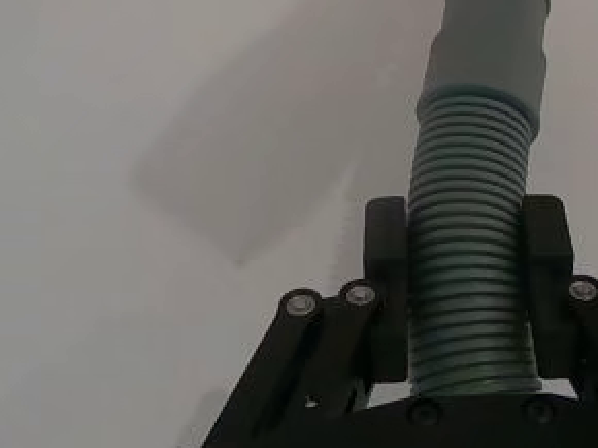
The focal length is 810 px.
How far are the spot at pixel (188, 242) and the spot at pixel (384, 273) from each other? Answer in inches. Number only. 4.2
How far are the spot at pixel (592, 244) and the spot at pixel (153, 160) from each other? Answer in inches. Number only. 5.1
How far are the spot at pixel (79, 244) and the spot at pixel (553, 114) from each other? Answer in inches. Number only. 5.6
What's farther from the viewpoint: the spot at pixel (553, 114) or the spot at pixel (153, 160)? spot at pixel (153, 160)
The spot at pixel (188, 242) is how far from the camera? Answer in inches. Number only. 9.5
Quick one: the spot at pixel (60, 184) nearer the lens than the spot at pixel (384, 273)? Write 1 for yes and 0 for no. 0
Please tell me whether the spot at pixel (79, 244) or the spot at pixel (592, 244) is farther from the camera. spot at pixel (79, 244)
